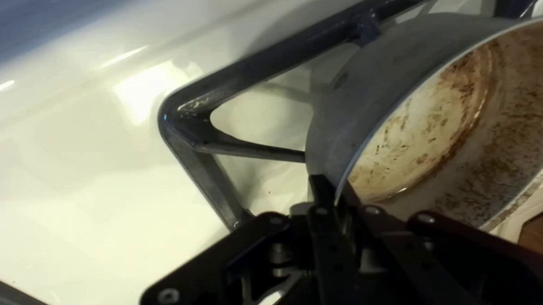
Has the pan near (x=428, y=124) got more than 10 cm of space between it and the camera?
yes
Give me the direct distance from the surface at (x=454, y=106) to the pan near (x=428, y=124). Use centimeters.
2.0 cm
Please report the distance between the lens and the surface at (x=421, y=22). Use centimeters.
15.6 cm
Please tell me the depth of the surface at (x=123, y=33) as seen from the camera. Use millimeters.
149 mm
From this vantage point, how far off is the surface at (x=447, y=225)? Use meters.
0.116 m
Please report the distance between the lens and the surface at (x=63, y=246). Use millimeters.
207 mm
